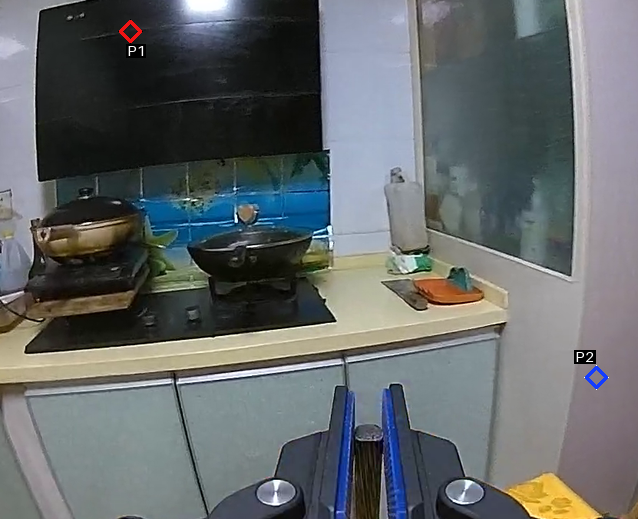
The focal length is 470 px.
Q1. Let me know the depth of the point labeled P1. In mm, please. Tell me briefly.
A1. That's 1163 millimeters.

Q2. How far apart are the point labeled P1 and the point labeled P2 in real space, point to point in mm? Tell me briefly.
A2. Somewhere around 1453 millimeters.

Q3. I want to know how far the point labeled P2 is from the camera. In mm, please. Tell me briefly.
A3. The camera is 811 millimeters from the point labeled P2.

